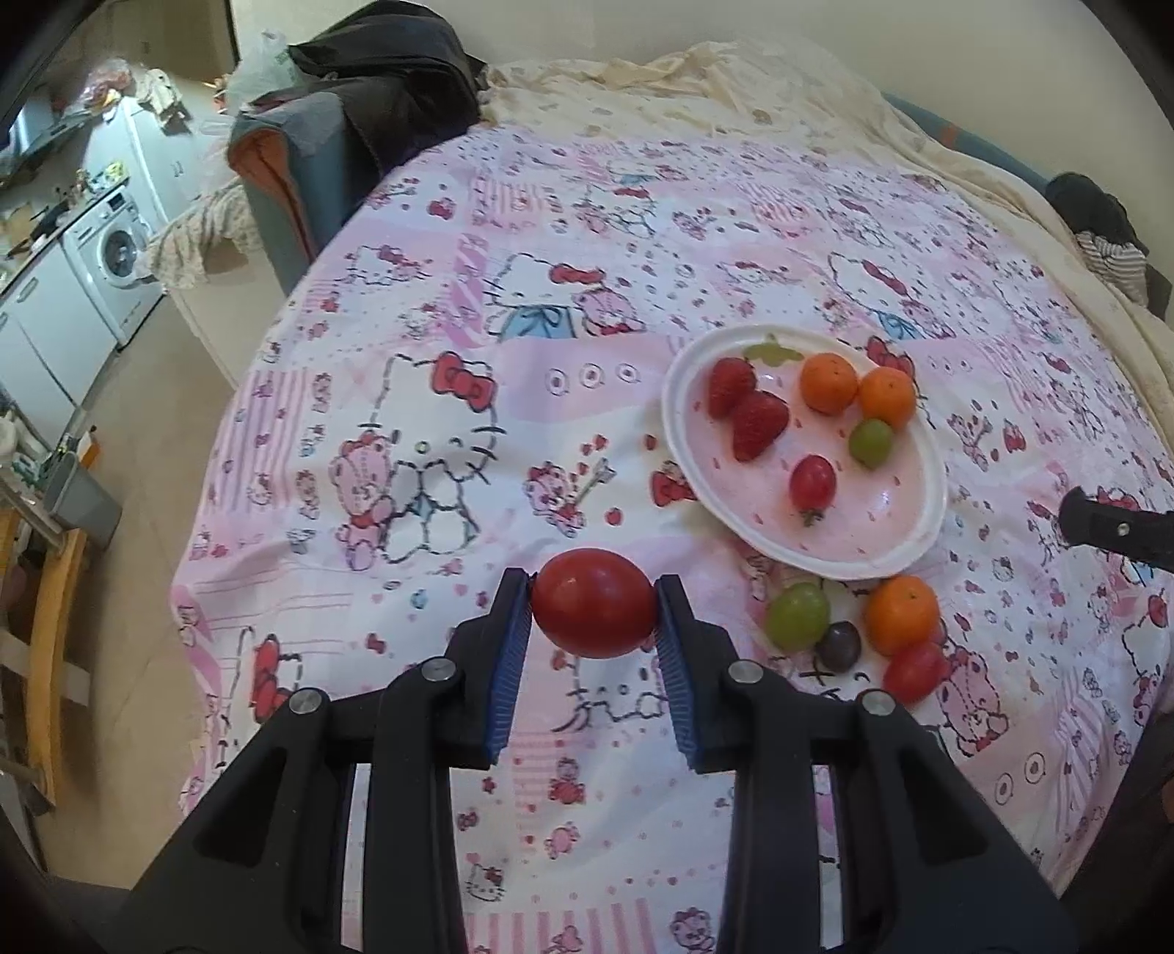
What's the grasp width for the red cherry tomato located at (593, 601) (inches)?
Roughly 1.2 inches.
